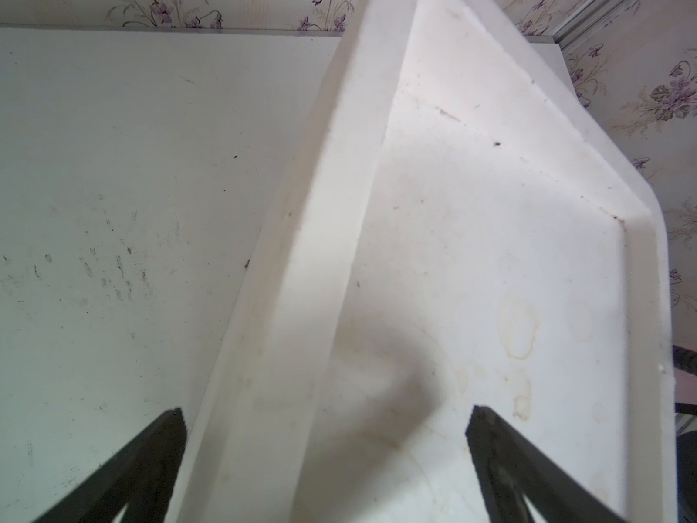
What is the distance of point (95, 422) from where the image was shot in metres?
0.249

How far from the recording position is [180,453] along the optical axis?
0.292 feet

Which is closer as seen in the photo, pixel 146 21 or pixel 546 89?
pixel 546 89

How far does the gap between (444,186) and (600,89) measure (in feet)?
2.592

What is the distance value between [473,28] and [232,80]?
0.331m

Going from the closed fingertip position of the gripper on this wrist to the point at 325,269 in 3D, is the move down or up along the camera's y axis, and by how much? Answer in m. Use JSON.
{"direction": "up", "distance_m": 0.047}

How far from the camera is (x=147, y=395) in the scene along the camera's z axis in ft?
0.876

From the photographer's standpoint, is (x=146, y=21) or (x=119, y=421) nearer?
(x=119, y=421)

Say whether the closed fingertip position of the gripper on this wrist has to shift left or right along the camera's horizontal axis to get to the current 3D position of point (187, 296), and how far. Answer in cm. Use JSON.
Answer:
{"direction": "left", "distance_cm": 16.0}

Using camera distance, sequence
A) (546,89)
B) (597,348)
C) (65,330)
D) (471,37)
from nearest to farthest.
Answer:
(471,37) → (546,89) → (597,348) → (65,330)

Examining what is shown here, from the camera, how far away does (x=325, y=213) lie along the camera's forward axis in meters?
0.078

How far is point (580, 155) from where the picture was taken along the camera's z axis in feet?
0.497

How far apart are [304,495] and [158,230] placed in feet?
0.953

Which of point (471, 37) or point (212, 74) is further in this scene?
point (212, 74)

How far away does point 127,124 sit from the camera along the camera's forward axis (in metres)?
0.293

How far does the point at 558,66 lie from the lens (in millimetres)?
628

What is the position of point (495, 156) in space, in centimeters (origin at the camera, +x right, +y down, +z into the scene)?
(6.7, -4.5, 13.9)

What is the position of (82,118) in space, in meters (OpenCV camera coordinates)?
(-0.270, -0.136, 0.278)

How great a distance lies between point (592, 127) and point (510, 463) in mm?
152

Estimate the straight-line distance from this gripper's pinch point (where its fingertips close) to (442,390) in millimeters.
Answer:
47

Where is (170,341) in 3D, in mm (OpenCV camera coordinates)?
(-178, 74, 281)

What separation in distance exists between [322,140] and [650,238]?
214mm

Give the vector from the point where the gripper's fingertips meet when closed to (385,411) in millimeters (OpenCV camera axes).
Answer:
(19, -1, 8)

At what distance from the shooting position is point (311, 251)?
0.075 m

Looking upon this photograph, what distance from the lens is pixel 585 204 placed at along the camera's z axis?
0.174 meters

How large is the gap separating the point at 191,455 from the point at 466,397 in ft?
0.329

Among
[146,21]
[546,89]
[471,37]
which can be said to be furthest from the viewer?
[146,21]
